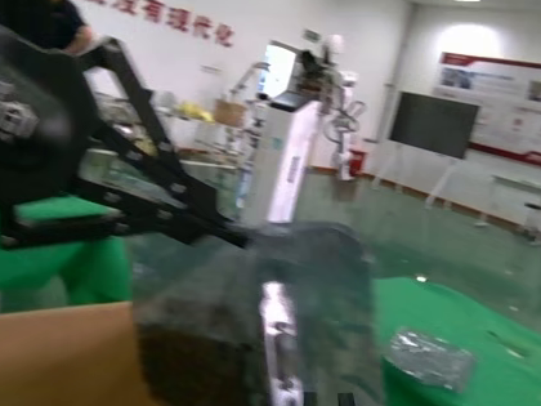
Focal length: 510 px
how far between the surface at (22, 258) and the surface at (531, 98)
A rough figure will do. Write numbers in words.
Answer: six hundred ninety-seven centimetres
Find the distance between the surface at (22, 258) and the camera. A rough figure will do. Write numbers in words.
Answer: one hundred thirty-four centimetres
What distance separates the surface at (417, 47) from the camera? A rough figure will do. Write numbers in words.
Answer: seven hundred seventy-six centimetres
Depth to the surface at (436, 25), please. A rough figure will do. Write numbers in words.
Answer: seven hundred sixty-two centimetres
